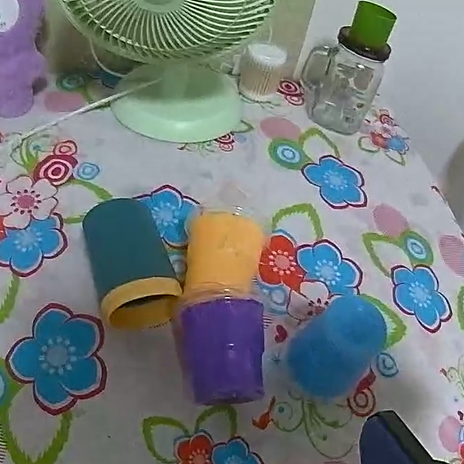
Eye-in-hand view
<question>The cotton-swab jar at pixel 261,66 and the purple cup: which is further from the camera?</question>
<answer>cotton-swab jar</answer>
<question>I'm wondering whether the purple cup is less wide than 10 cm. (yes/no)</question>
<answer>yes</answer>
<question>Determine the distance from the cotton-swab jar at pixel 261,66 to the purple cup at pixel 221,342. Measure in centimetres. Just the number.</question>
<answer>41.1</answer>
